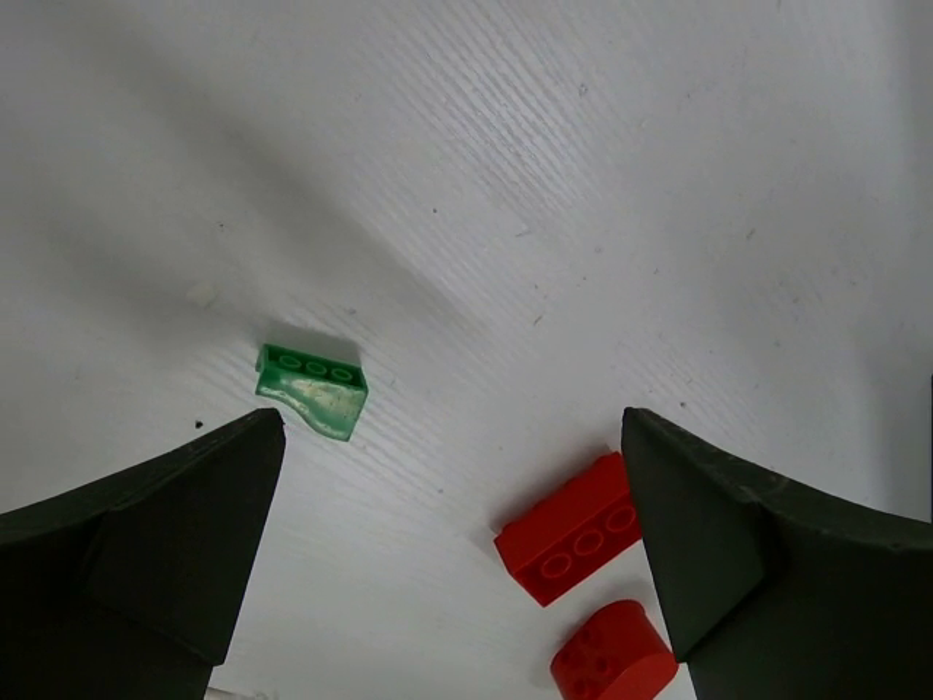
**Which edge should a side-to-side scan start from, left or right, if the red lego at (585, 524) is meant to come ahead of the green lego at (325, 390)?**
right

**Measuring x from the photo's centre, increasing to the right, is the green lego at (325, 390)'s horizontal error positive or negative?**
negative

